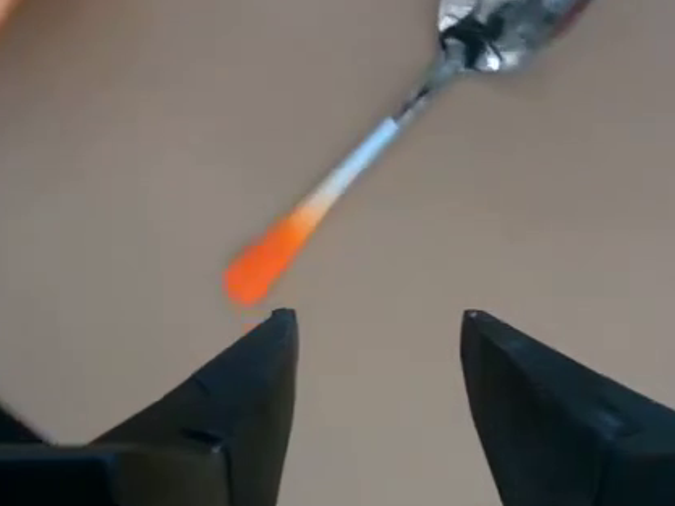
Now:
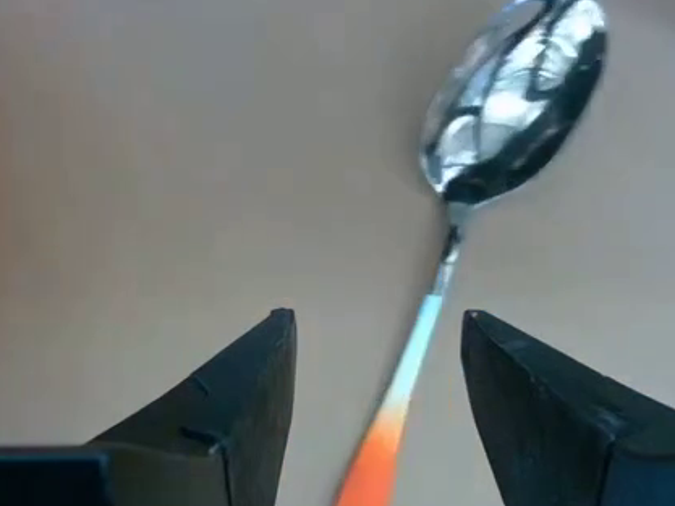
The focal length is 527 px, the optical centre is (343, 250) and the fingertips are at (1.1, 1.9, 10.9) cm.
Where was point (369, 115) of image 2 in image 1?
out of view
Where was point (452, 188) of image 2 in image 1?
[452, 31]
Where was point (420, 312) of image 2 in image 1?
[374, 131]
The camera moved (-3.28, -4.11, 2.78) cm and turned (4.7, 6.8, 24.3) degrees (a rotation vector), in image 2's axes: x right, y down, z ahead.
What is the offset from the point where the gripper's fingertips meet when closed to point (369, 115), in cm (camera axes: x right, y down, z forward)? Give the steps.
Match in image 1: out of view, so can't triangulate
Depth by eye ~ 12.1 cm
Right of the camera = (x - centre x) * depth / focal length = (369 - 343) * 12.1 / 527 = 0.6 cm
Down from the camera = (y - centre y) * depth / focal length = (115 - 250) * 12.1 / 527 = -3.1 cm
Offset = (right, down, depth) - fingertips = (0.6, -3.1, 12.1) - (1.1, 1.9, 10.9) = (-0.5, -5.0, 1.2) cm
Between the fingers? no
